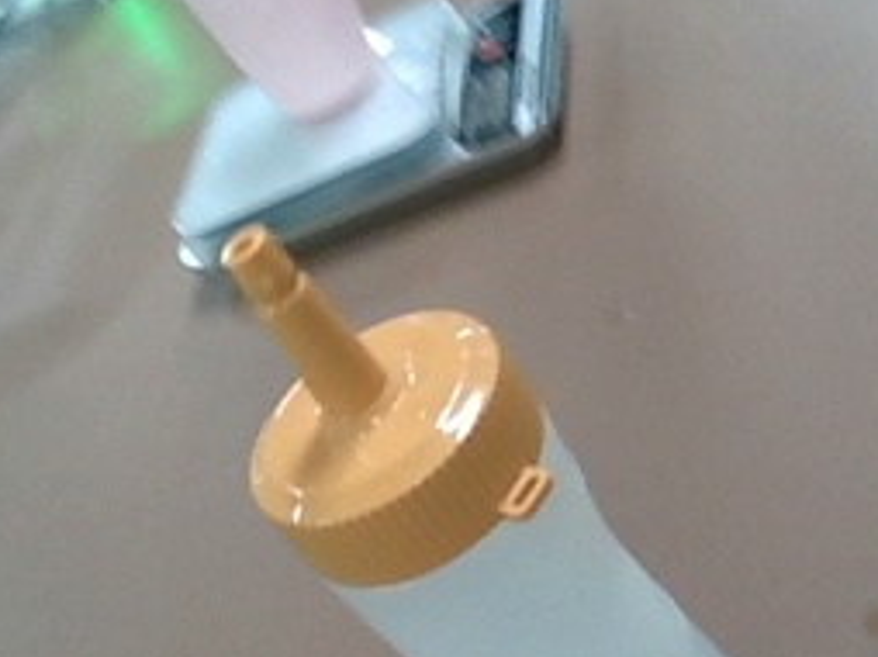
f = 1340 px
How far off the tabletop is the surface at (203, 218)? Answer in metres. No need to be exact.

About 0.04 metres.

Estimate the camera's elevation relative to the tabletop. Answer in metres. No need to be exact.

About 0.29 metres.

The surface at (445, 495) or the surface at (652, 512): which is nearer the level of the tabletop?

The surface at (652, 512).

